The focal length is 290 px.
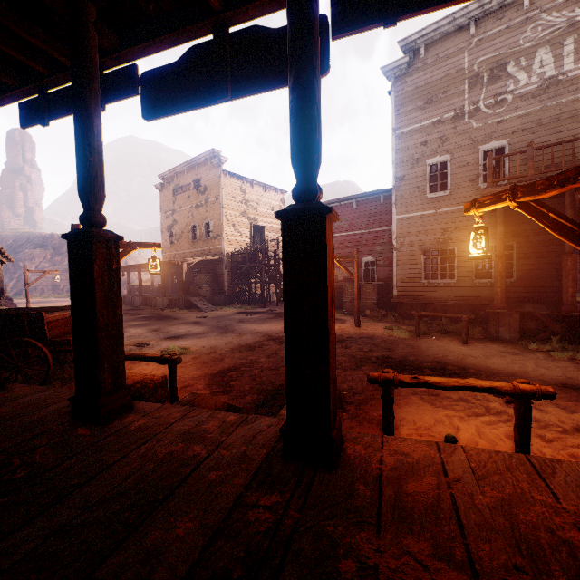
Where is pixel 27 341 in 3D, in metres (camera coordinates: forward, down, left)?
(5.80, 1.02, 5.24)

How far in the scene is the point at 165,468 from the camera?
186cm

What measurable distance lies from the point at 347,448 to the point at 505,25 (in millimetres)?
16509

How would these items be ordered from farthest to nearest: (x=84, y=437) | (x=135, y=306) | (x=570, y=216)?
(x=135, y=306) → (x=570, y=216) → (x=84, y=437)

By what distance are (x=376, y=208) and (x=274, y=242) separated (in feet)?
42.4

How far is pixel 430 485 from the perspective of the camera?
5.38 ft

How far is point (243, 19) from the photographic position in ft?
8.87

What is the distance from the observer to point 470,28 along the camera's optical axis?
464 inches

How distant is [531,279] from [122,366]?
13626mm

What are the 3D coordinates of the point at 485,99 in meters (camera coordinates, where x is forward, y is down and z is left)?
(11.67, -7.68, -7.86)

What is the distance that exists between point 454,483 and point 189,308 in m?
21.5

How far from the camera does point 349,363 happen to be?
735 centimetres

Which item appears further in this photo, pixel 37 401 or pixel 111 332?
pixel 37 401

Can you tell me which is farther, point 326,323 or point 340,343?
point 340,343

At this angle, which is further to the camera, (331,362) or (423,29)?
(423,29)

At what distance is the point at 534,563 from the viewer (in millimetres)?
1188

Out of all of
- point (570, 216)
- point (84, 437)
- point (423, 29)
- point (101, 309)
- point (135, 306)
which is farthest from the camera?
point (135, 306)

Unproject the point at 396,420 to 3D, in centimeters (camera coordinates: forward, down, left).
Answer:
(441, 199, -162)

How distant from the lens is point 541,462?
1817 mm

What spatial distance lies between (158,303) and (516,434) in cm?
2381

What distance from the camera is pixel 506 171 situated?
11320 millimetres

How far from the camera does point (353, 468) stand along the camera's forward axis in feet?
5.98

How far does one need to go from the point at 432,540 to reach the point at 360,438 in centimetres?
88
